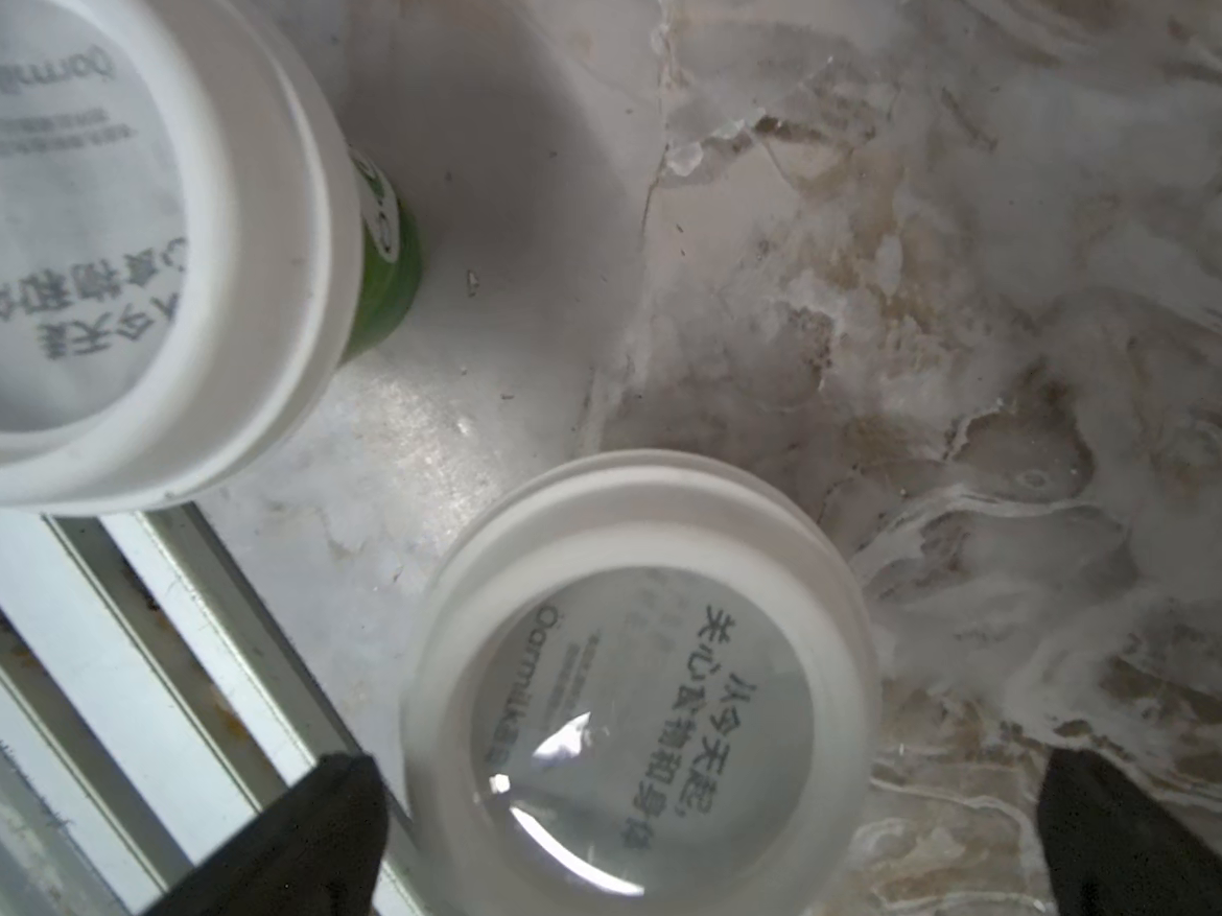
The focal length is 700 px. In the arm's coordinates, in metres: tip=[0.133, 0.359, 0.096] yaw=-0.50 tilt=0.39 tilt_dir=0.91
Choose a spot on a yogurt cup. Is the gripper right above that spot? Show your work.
Yogurt cup: pixel (639, 717)
Where the gripper would land: (716, 738)
Offset right in the image ≈ -0.012 m
Offset up in the image ≈ 0.003 m
Image right, in the arm's axes = (cos(yaw), sin(yaw)) = (cos(-0.50), sin(-0.50)) = (0.878, -0.479)
Image up, in the arm's axes = (-sin(yaw), cos(yaw)) = (0.479, 0.878)
Move = offset right × image right + offset up × image up = -0.012 × (0.878, -0.479) + 0.003 × (0.479, 0.878) = (-0.009, 0.008) m
Target = tip + move = (0.133, 0.359) + (-0.009, 0.008) = (0.124, 0.367) m
Distance to move = √((-0.009)² + 0.008²) = 0.012 m
Lined up (within 0.02 m)? 0.012 < 0.02, so yes
